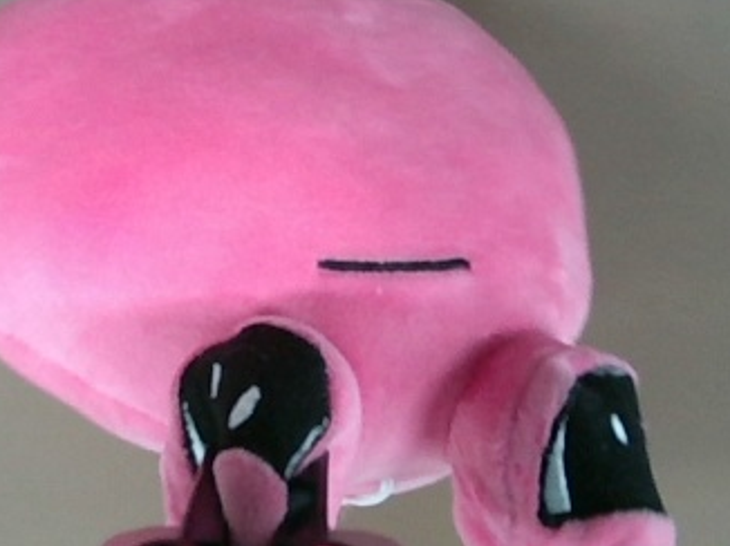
[request] Verify: the surface at 83,372 has smaller depth from the camera than the surface at 594,495. (Y/N)
[reply] N
[request] Could you estimate how much farther the surface at 126,450 is from the camera than the surface at 536,500, in centimetres? Roughly is fine.
[reply] 27 cm
[request] Which is farther away in this picture, the surface at 256,363 or the surface at 710,296?
[reply] the surface at 710,296
[request] What is the depth value of the surface at 547,439, in centimetres? Roughly is fine.
[reply] 15 cm
[request] Calculate the distance from the surface at 536,500 to the surface at 83,372. Report lengths in centimetres. Roughly is fine.
[reply] 9 cm
[request] Please give distance of the surface at 547,439 from the surface at 126,450. Report lengths in centimetres. Roughly is fine.
[reply] 31 cm
